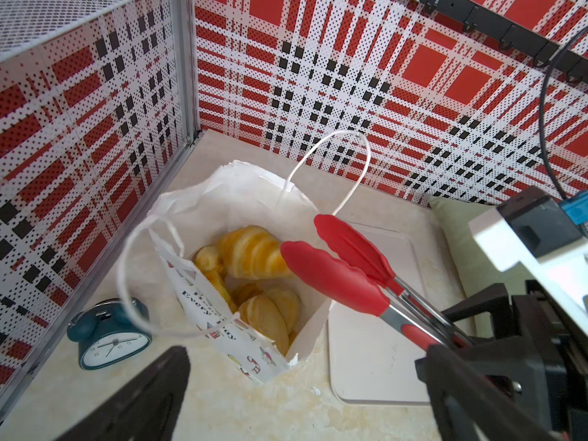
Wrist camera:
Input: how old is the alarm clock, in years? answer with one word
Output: unknown
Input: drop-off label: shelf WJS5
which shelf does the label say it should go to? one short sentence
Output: it should go to shelf WJS5.
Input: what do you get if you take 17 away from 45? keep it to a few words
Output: you get 28
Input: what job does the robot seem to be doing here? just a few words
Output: handling bread with tongs
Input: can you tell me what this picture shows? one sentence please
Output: a robot gripper holds red-tipped tongs over an open white paper bag with bread in it, with a teal alarm clock and a pale flat board nearby.
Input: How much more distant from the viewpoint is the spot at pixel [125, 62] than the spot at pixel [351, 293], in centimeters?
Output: roughly 24.1cm
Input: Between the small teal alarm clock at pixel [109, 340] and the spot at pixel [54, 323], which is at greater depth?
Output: the spot at pixel [54, 323]
